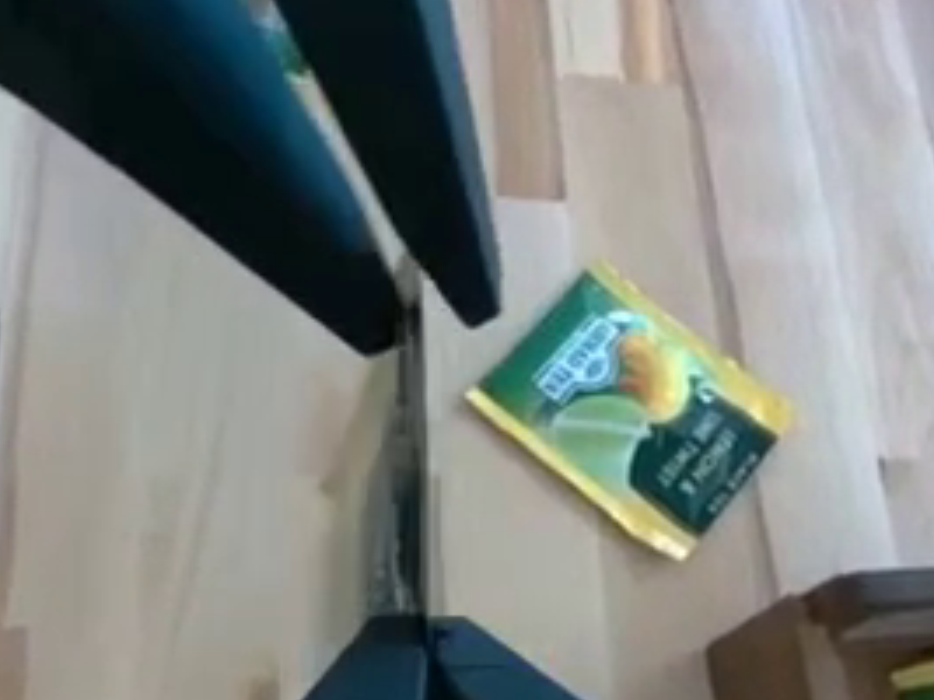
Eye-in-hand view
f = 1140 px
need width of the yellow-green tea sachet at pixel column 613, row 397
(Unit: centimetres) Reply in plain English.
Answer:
Probably around 7.5 cm.
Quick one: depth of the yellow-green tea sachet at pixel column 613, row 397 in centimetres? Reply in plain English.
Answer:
I'd estimate 33.0 cm.
